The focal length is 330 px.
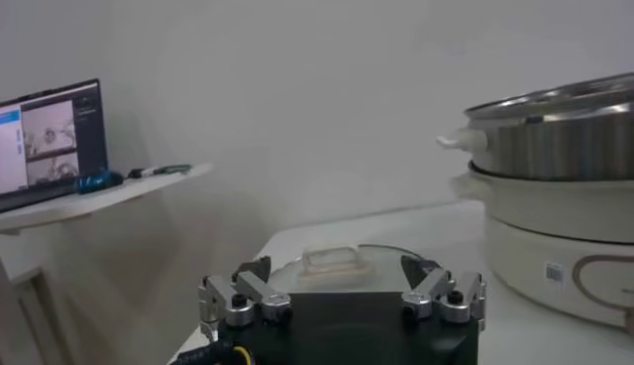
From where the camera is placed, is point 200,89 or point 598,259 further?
point 200,89

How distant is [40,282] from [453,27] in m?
1.367

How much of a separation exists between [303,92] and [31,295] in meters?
1.054

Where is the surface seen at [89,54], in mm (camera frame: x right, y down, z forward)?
(-593, -337, 828)

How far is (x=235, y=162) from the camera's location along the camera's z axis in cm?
83.1

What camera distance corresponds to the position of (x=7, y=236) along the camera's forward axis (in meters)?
0.990

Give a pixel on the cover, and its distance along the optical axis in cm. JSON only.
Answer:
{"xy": [342, 266], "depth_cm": 47.1}

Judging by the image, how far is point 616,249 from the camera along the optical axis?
28.3 centimetres

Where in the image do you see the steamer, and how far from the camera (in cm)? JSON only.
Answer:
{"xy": [555, 198], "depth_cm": 30.6}

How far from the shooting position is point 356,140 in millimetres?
770

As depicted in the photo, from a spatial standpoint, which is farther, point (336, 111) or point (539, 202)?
point (336, 111)

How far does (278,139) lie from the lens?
0.800m

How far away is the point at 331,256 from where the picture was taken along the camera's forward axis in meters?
0.483

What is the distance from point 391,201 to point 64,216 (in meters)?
0.626

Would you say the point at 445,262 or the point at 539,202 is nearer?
the point at 539,202

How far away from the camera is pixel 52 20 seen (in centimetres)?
82.4

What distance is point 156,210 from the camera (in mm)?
896

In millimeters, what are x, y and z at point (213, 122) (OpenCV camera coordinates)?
(-268, -158, 817)

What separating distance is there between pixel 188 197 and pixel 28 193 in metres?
0.345
